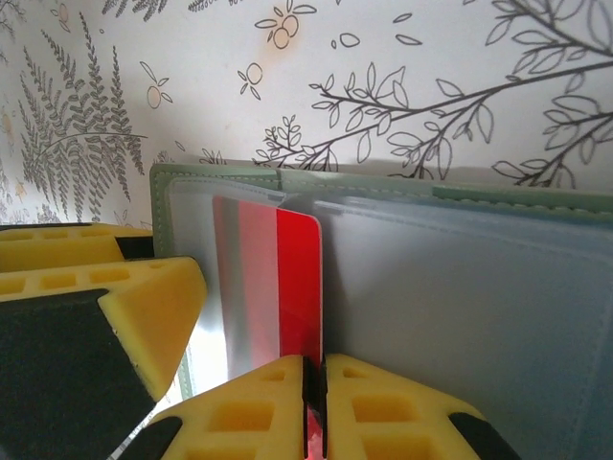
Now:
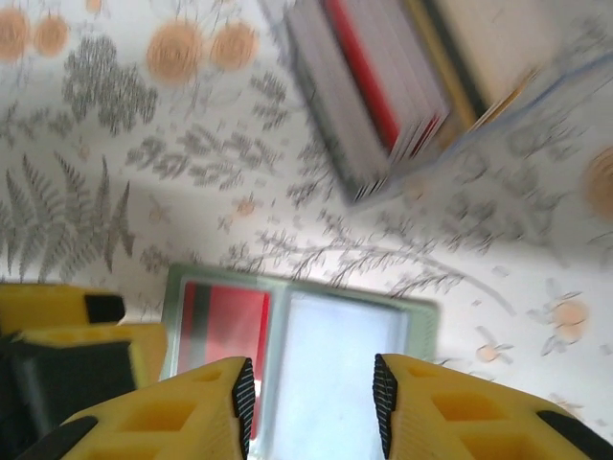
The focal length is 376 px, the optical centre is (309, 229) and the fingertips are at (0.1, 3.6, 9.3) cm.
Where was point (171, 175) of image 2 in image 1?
[156, 6]
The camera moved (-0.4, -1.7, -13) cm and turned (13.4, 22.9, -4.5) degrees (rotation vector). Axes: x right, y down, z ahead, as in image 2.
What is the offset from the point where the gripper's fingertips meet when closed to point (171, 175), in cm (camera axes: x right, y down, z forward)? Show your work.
Match in image 1: (156, 6)
Lens distortion: small
Without the rotation = (156, 6) rotated by (-13.4, -22.9, 4.5) degrees = (-10, 53)
Disparity in x = -10 − 171 = -181 px
Pixels from centre = -10 − 309 = -319 px
Depth = (focal length × move right − pixels from centre × move ahead) / disparity = (376 × (-0.4) − (-319) × (-13)) / (-181) = (-150.4 − 4147) / (-181) = -4297.4 / (-181) = 23.7 cm
Right of the camera = (x − centre x) × depth / focal length = (171 − 309) × 23.7 / 376 = -8.7 cm
Down from the camera = (y − centre y) × depth / focal length = (175 − 229) × 23.7 / 376 = -3.4 cm
From the fingertips = (right, down, depth) − fingertips = (-8.7, -3.4, 23.7) − (0.1, 3.6, 9.3) = (-8.8, -7.0, 14.4) cm
Would closing now pinch that exact spot? no
